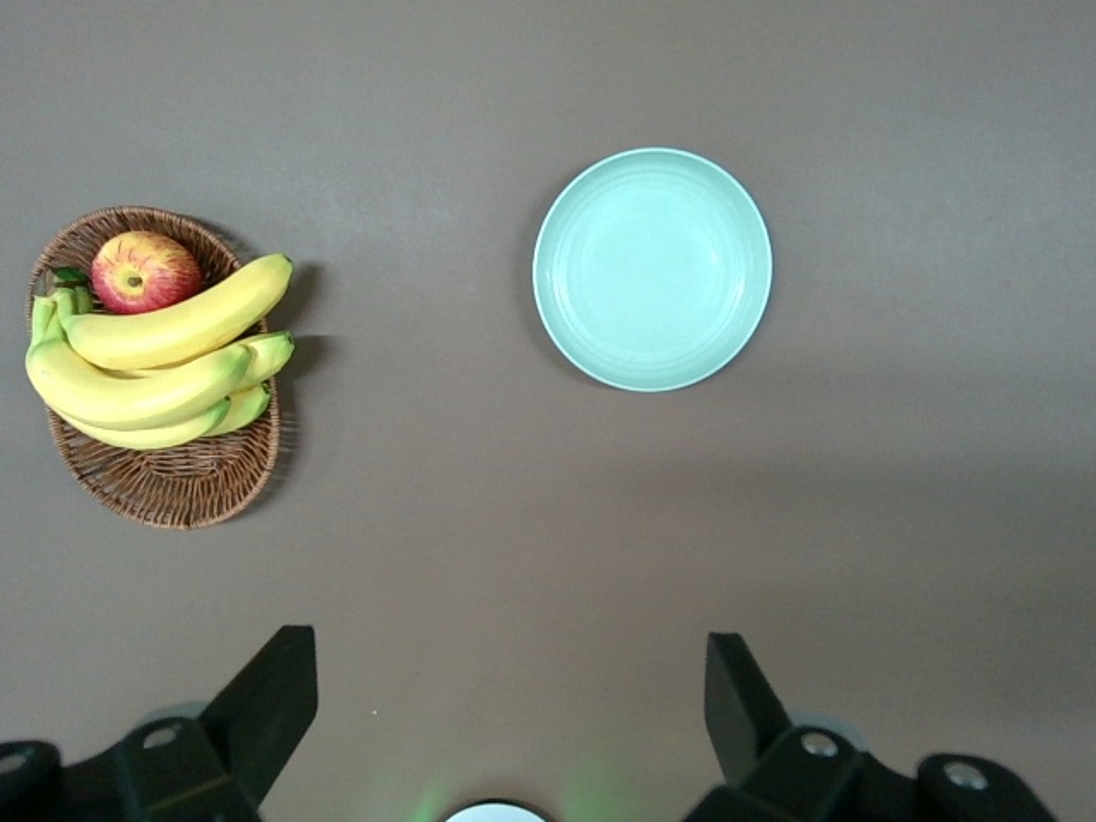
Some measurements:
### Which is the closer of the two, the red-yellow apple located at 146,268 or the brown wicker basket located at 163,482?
The closer one is the red-yellow apple.

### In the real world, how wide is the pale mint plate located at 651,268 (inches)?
7.8 inches, roughly.

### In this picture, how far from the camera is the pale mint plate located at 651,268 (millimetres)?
The depth is 569 millimetres.

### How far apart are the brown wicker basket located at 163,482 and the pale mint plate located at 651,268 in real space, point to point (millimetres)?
Straight line: 483 millimetres.

